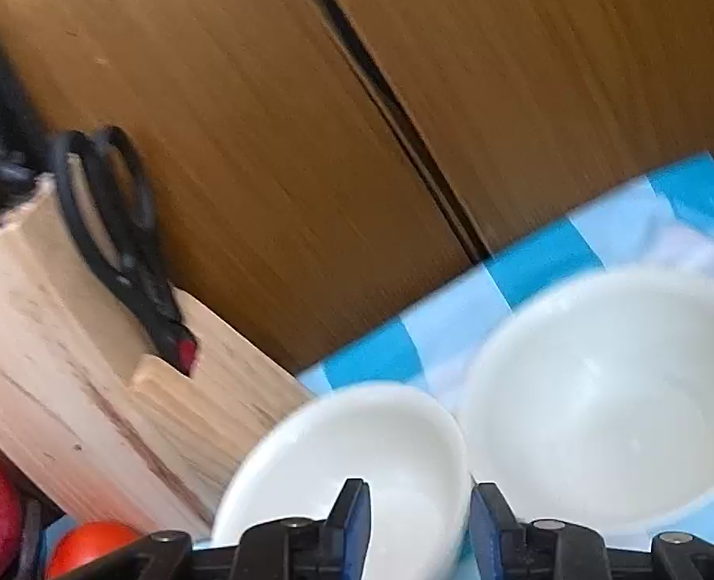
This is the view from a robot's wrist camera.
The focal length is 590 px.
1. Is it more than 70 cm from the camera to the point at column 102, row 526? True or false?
False
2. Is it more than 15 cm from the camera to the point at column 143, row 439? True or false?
True
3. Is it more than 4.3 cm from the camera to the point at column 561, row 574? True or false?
True
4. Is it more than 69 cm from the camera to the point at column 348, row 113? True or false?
False
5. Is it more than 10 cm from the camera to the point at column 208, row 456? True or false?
True
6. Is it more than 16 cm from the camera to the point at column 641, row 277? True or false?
True
